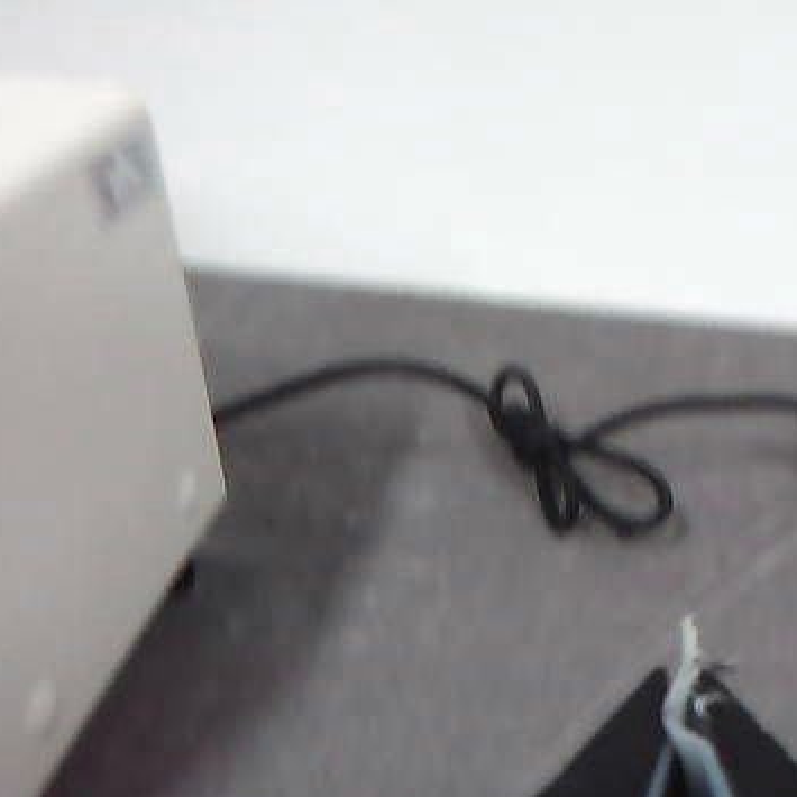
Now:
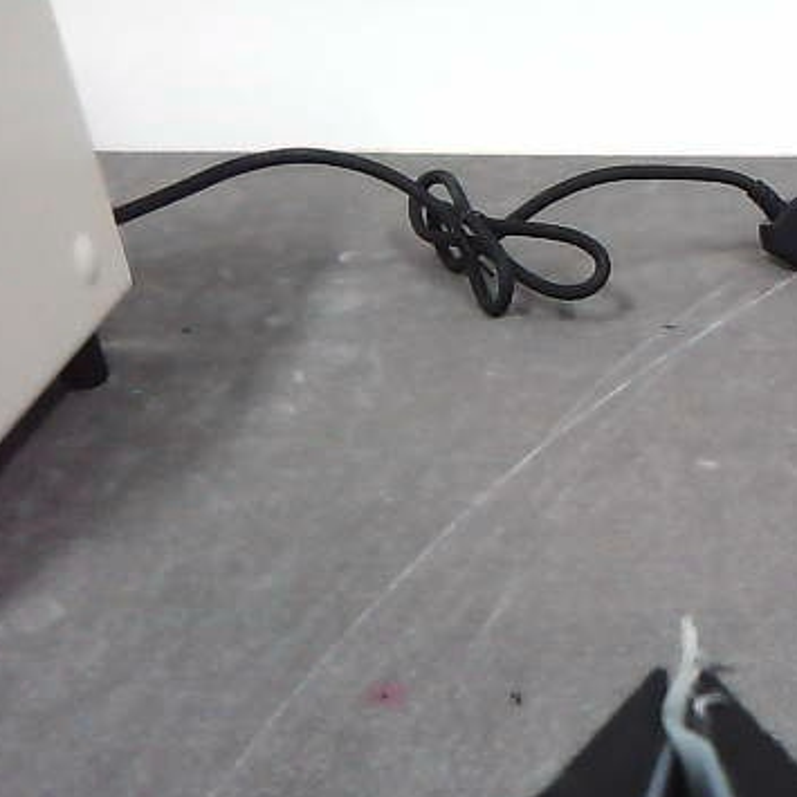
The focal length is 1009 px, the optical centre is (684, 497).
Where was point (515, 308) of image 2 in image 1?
[579, 524]
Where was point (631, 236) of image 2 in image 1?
[694, 432]
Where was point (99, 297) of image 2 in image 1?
[197, 522]
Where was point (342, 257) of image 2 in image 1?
[420, 433]
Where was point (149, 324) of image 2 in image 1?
[236, 517]
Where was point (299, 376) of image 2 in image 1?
[372, 597]
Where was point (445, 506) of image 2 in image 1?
[496, 783]
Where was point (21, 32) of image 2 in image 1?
[152, 309]
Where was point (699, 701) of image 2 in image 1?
on the gripper
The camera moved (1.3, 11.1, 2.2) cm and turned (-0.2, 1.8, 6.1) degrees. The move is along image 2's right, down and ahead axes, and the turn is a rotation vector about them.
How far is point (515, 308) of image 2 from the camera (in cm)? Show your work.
Match in image 1: (579, 524)
Lens distortion: small
Corrected for the turn = (579, 524) rotated by (0.2, -1.8, -6.1) degrees = (550, 533)
Shift in y = 533 - 308 = 225 px
Pixels from centre = 533 - 497 = 36 px
Depth = (focal length * move down - pixels from centre * move ahead) / shift = (1009 * 11.1 - 36 * 2.2) / 225 = (11199.9 - 79.2) / 225 = 11120.7 / 225 = 49.4 cm
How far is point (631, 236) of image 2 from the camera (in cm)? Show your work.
Match in image 1: (694, 432)
Lens distortion: small
Corrected for the turn = (694, 432) rotated by (0.2, -1.8, -6.1) degrees = (655, 429)
Shift in y = 429 - 236 = 193 px
Pixels from centre = 429 - 497 = -68 px
Depth = (focal length * move down - pixels from centre * move ahead) / shift = (1009 * 11.1 - (-68) * 2.2) / 193 = (11199.9 - (-149.6)) / 193 = 11349.5 / 193 = 58.8 cm
